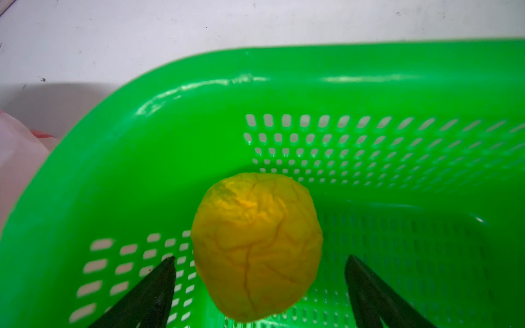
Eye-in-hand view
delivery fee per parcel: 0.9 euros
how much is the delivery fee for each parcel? the delivery fee is 0.9 euros per parcel.
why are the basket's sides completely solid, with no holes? they aren't solid, the sides have rows of small holes in them.
What's the left-right separation from the fingertips to the bright green perforated plastic basket seen at (283, 71) in meters? right 0.008
how far the small wrinkled yellow ball seen at (257, 244) from gripper fingers
Give it in meters. Digits only. 0.028
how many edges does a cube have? twelve edges
Estimate how much forward motion is left before the fingertips draw even with the bright green perforated plastic basket seen at (283, 71). Give it in meters. Digits only. 0.006
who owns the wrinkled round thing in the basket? can't tell from the photo
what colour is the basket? bright green
